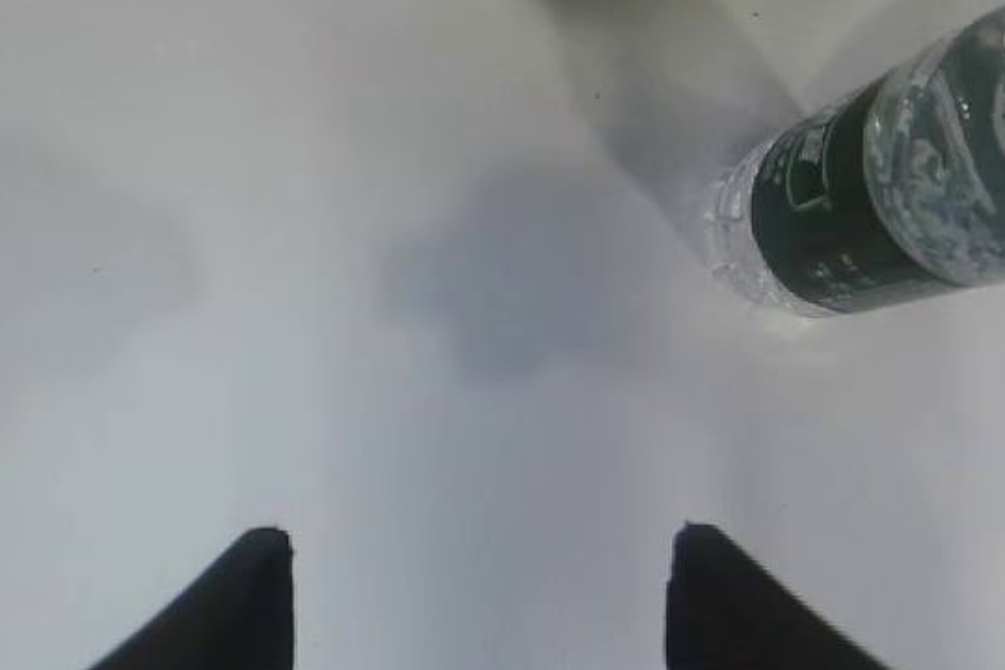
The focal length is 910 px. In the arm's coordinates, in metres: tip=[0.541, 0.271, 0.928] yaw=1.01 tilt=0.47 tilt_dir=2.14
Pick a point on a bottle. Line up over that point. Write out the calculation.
Bottle: pixel (918, 190)
Where the gripper would land: (370, 490)
Gap right in the picture ≈ 0.104 m
Gap up in the picture ≈ 0.069 m
Picture right, in the arm's axes = (cos(yaw), sin(yaw)) = (cos(1.01), sin(1.01)) = (0.532, 0.847)
Picture up, in the arm's axes = (-sin(yaw), cos(yaw)) = (-0.847, 0.532)
Move = gap right × picture right + gap up × picture up = 0.104 × (0.532, 0.847) + 0.069 × (-0.847, 0.532) = (-0.003, 0.125) m
Goal = tip + move = (0.541, 0.271) + (-0.003, 0.125) = (0.538, 0.396) m
Length of the move = √((-0.003)² + 0.125²) = 0.125 m
Lined up before moving (within 0.02 m)? 0.125 ≥ 0.02, so no
